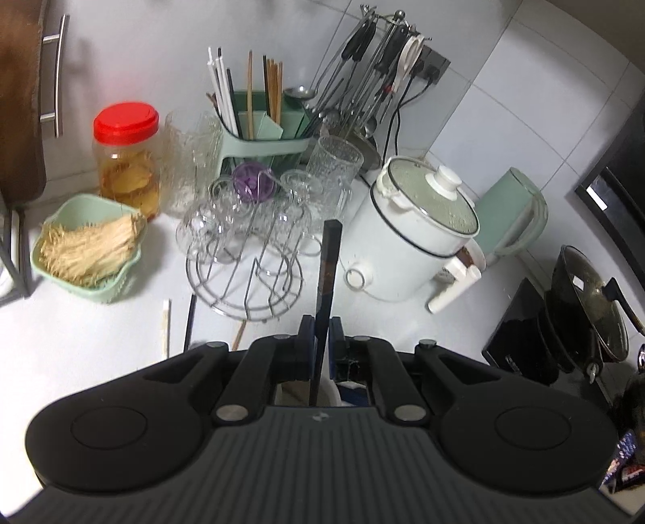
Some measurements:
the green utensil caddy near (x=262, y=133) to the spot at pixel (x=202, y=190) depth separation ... 7.2 centimetres
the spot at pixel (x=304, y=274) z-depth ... 46.9 centimetres
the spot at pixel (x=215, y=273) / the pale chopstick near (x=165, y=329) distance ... 11.0 centimetres
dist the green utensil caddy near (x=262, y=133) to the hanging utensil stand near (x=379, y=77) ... 22.5 centimetres
